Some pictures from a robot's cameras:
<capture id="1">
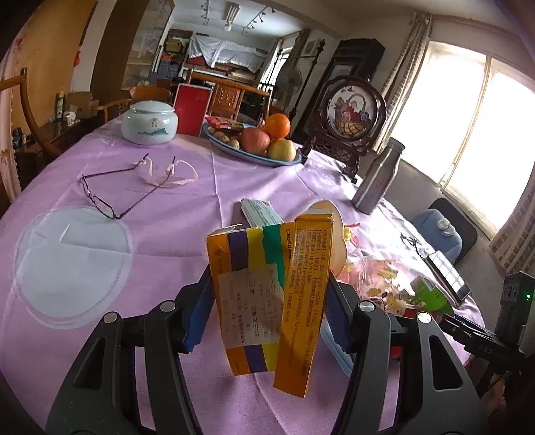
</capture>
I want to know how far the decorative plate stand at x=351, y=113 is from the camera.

About 23.6 inches

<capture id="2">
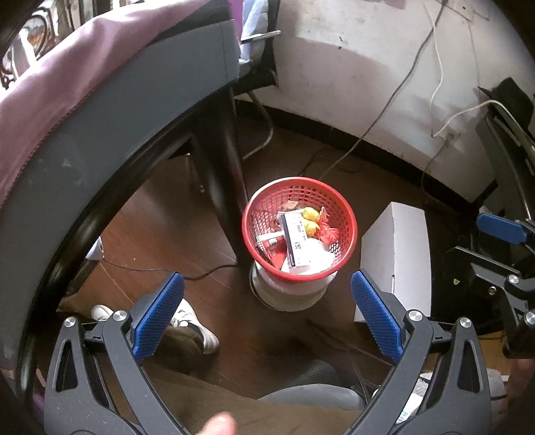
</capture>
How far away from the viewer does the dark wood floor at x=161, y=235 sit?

About 31.8 inches

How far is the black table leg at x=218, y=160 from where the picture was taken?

About 12.1 inches

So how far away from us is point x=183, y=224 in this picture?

About 32.7 inches

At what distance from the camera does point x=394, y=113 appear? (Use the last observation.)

About 28.6 inches

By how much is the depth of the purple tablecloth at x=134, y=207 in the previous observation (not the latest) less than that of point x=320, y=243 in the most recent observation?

6.8 inches

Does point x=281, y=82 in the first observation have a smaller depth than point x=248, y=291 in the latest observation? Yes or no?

No

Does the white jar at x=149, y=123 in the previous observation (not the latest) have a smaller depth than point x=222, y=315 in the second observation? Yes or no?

Yes

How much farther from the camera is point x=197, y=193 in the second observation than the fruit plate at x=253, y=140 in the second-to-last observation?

15.6 inches

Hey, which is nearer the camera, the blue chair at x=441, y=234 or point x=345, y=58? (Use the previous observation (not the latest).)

The blue chair at x=441, y=234

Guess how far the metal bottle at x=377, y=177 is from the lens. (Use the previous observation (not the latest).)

About 18.3 inches

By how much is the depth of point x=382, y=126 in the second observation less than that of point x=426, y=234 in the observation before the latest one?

4.9 inches

